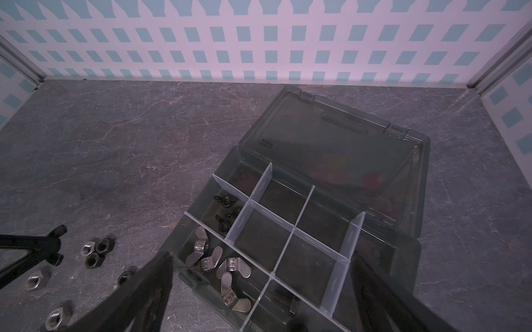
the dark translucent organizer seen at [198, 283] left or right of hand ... left
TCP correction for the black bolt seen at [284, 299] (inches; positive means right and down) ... +1, +7
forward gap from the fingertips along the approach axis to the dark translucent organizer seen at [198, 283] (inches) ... 3
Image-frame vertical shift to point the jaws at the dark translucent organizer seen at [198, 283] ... down
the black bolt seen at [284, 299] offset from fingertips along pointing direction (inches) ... 3
